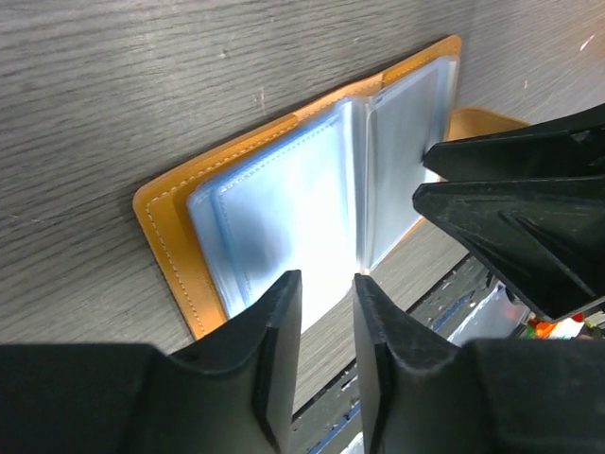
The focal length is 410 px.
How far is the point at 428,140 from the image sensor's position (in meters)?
0.194

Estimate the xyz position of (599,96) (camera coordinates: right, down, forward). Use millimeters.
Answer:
(343, -150, 443)

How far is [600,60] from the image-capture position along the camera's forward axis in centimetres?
37.8

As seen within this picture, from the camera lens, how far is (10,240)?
9.8cm

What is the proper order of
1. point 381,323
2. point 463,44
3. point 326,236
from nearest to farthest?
point 381,323
point 326,236
point 463,44

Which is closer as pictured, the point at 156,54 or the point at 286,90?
the point at 156,54

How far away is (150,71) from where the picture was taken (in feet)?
0.334

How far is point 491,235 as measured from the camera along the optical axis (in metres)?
0.169

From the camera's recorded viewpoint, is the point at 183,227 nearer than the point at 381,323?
No

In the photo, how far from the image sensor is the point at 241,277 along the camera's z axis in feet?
0.481

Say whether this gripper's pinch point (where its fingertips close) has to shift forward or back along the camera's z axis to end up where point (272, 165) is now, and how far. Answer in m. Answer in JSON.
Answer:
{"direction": "back", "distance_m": 0.020}

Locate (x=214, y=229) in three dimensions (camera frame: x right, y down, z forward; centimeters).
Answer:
(-2.7, 0.1, 12.7)

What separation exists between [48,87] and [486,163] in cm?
17.3

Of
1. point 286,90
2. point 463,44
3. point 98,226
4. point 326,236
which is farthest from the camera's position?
point 463,44

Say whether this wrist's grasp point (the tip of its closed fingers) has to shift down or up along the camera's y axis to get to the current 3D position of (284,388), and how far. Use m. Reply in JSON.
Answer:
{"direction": "down", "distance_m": 0.017}

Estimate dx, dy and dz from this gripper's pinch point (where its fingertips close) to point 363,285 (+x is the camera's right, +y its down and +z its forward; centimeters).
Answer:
(1.0, -0.1, -2.7)

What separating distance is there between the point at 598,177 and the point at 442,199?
2.24 inches

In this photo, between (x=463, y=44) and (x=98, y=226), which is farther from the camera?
(x=463, y=44)

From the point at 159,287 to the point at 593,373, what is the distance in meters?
0.124

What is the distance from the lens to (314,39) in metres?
0.131

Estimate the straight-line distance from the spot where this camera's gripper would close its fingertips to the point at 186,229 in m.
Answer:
0.053

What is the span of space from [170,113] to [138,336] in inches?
2.87

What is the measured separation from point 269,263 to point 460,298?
0.968 feet

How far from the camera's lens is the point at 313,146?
5.49 inches

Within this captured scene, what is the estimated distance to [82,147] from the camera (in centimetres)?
9.9

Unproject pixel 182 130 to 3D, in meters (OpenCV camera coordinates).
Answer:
(-0.033, -0.026, 0.115)
